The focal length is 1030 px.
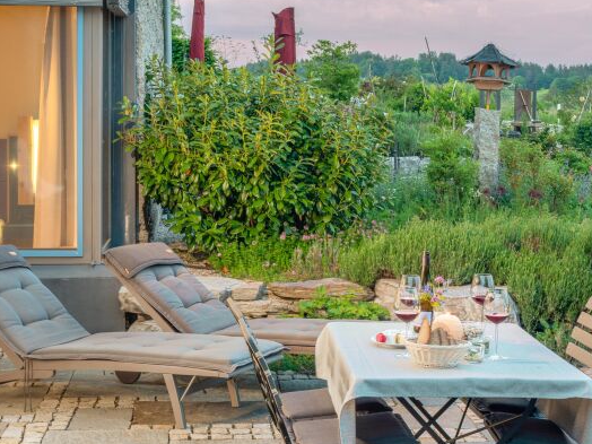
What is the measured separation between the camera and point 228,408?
20.4 ft

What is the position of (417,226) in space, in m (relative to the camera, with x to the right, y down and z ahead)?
(0.98, 0.03, 8.35)

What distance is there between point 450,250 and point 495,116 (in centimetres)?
360

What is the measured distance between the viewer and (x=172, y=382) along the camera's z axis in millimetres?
5792

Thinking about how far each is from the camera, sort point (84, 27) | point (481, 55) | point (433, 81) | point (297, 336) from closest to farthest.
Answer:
point (297, 336), point (84, 27), point (481, 55), point (433, 81)

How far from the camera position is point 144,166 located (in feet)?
27.3

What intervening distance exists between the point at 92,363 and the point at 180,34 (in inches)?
455

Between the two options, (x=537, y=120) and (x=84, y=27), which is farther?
(x=537, y=120)

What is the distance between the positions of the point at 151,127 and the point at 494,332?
171 inches

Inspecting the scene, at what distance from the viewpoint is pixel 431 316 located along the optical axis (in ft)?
14.4

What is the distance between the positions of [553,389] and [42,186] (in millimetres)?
5035

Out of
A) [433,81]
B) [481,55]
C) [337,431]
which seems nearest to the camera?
[337,431]

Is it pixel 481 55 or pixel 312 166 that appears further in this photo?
pixel 481 55

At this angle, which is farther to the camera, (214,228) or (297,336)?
(214,228)

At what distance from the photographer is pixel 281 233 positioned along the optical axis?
28.2 feet

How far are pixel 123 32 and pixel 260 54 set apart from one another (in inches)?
140

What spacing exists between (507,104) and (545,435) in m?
26.0

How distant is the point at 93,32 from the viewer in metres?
7.81

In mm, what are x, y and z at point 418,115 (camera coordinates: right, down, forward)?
(2194, -1902, 18247)

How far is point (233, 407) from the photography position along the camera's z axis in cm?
624

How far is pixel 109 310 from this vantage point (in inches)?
309

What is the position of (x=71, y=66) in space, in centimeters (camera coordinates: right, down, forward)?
(-174, -121, 786)

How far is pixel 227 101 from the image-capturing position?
850 cm
